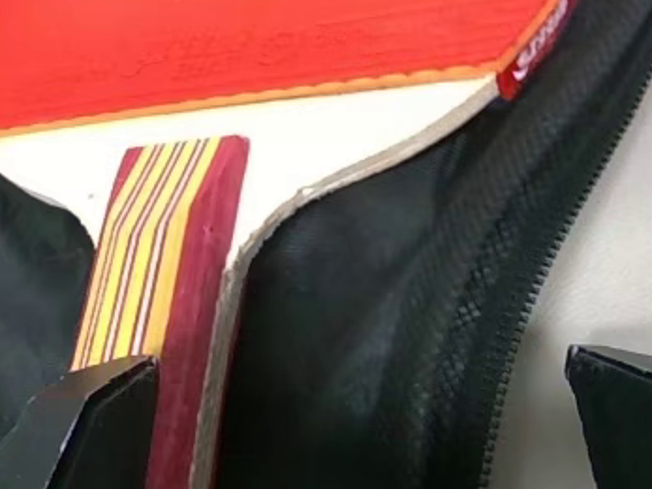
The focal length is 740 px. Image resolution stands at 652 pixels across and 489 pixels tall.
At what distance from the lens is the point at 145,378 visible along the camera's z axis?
8.8cm

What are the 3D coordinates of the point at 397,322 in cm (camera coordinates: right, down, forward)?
(1.0, 1.2, 11.0)

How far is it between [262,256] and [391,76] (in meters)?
0.036

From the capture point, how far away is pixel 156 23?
0.145 metres

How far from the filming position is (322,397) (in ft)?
0.357

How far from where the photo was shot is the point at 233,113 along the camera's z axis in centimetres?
12.9

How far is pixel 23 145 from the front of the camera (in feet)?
0.474

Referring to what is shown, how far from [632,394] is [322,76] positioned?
0.231ft

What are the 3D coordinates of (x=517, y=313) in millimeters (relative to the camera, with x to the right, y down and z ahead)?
(28, 10, 110)

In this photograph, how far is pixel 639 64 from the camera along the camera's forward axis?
0.404 ft

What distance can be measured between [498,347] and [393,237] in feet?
0.076

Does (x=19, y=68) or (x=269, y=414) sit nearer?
(x=269, y=414)

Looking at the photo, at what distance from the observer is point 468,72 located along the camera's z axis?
0.120m

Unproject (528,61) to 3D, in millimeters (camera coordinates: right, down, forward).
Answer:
(32, -29, 122)

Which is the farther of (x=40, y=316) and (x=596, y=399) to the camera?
(x=40, y=316)

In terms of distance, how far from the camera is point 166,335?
0.358 feet

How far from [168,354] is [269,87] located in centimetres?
5.0

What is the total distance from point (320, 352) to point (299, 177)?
0.093 ft

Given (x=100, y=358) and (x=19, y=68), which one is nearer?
(x=100, y=358)

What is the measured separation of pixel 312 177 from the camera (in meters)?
0.119

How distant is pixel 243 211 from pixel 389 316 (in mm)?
29
